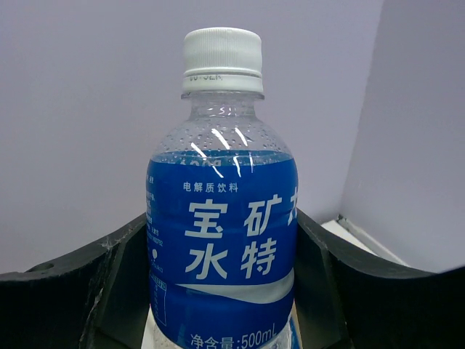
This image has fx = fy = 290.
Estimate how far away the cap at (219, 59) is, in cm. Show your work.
True size ≈ 3.0 cm
Edge pixels: (185, 59), (262, 60)
Size in pixels = √((262 − 185)² + (60 − 59)²) = 77 px
Depth = focal length × true size ÷ size in pixels = 290 × 3.0 ÷ 77 = 11.3 cm
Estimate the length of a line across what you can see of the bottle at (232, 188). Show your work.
True size ≈ 5.8 cm
Edge pixels: (147, 188), (297, 188)
Size in pixels = 297 − 147 = 150 px
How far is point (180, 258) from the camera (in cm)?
9.8
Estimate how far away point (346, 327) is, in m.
0.068
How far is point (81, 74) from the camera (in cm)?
35.9
